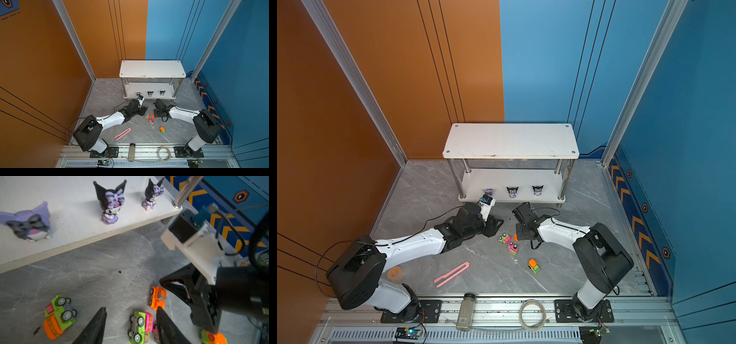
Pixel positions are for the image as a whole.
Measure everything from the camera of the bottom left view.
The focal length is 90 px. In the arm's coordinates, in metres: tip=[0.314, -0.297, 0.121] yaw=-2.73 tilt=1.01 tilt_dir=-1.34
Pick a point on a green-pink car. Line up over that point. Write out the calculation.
Green-pink car: at (140, 325)
Where the gripper would land: (114, 314)
Offset right in the picture ≈ 0.040 m
Offset up in the picture ≈ -0.016 m
Picture right, in the arm's axes = (cos(yaw), sin(yaw)) = (cos(-2.73), sin(-2.73)) = (-0.916, -0.400)
Picture up, in the arm's axes = (-sin(yaw), cos(yaw)) = (0.400, -0.916)
Move = offset right × picture right + offset up × picture up = 0.040 × (-0.916, -0.400) + (-0.016) × (0.400, -0.916) = (-0.043, -0.001) m
Goal = tip + move = (0.314, -0.297) + (-0.043, -0.001) = (0.271, -0.298) m
Length of the move = √((-0.043)² + (-0.001)²) = 0.043 m
Lined up to begin with (within 0.02 m)? 0.043 ≥ 0.02, so no
